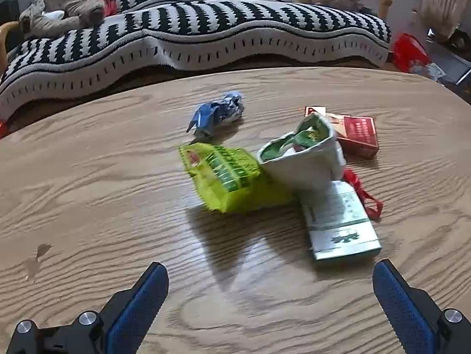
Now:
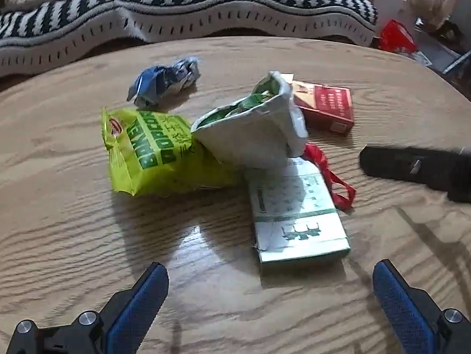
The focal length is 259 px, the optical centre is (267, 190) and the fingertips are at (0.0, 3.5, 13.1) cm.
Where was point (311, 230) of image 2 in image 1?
[351, 235]
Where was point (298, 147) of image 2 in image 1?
[339, 173]
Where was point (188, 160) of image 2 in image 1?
[258, 185]
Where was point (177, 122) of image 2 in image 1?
[245, 155]
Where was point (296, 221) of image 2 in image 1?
[339, 229]
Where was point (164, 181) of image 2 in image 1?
[243, 201]
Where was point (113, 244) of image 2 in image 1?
[193, 252]
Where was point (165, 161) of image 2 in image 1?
[243, 186]
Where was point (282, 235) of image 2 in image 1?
[330, 239]
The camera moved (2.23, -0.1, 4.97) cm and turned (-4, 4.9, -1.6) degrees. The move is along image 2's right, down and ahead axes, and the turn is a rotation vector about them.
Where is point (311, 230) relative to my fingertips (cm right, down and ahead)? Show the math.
Same point in image 1: (351, 235)
Lens distortion: too large to triangulate
Depth ~ 15.7 cm
Right of the camera = (x - centre x) * depth / focal length = (311 - 267) * 15.7 / 259 = 2.7 cm
Down from the camera = (y - centre y) * depth / focal length = (230 - 190) * 15.7 / 259 = 2.4 cm
Offset = (right, down, depth) - fingertips = (2.7, 2.4, 15.7) - (0.0, 3.5, 13.1) = (2.7, -1.1, 2.6) cm
Would the fingertips close on that exact spot? no
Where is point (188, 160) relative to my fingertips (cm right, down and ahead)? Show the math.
Same point in image 1: (258, 185)
Lens distortion: small
With the camera's turn undone = (258, 185) rotated by (4, -4.9, 1.6) degrees = (236, 166)
Shift in x = 236 - 188 = 48 px
Pixels from centre = 236 - 267 = -31 px
Depth = (focal length * move right - pixels from centre * move ahead) / shift = (259 * 2.23 - (-31) * 4.97) / 48 = (577.57 - (-154.07)) / 48 = 731.64 / 48 = 15.2 cm
Right of the camera ~ -4.8 cm
Down from the camera ~ -1.8 cm
Offset = (right, down, depth) - fingertips = (-4.8, -1.8, 15.2) - (0.0, 3.5, 13.1) = (-4.8, -5.3, 2.1) cm
Would the fingertips close on that exact spot? no
